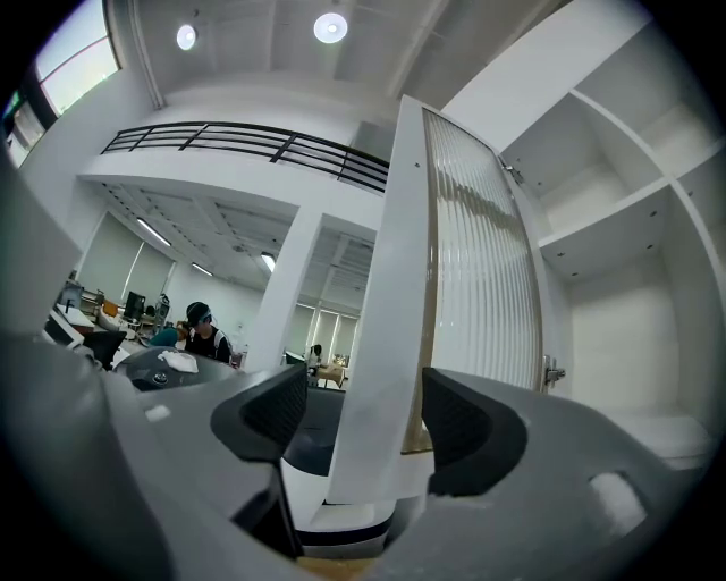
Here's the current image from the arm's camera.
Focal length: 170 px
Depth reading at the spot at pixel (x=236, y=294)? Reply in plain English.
The camera is separated from the spot at pixel (x=236, y=294) by 4.78 metres.
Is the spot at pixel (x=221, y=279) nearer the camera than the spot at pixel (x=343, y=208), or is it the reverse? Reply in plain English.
Measured from the camera, the closer of the spot at pixel (x=221, y=279) and the spot at pixel (x=343, y=208) is the spot at pixel (x=343, y=208).
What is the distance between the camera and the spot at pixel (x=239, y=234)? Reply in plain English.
Measured from the camera, the spot at pixel (x=239, y=234) is 2.38 metres away.
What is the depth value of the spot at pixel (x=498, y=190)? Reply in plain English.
The photo places the spot at pixel (x=498, y=190) at a depth of 0.23 metres.
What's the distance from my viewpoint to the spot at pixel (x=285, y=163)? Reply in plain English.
In camera coordinates, the spot at pixel (x=285, y=163) has a depth of 1.60 metres.
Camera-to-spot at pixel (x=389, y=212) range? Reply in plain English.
The spot at pixel (x=389, y=212) sits 0.14 metres from the camera.
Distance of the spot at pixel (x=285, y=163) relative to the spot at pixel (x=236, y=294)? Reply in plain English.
distance from the spot at pixel (x=236, y=294) to the spot at pixel (x=285, y=163) is roughly 4.79 metres
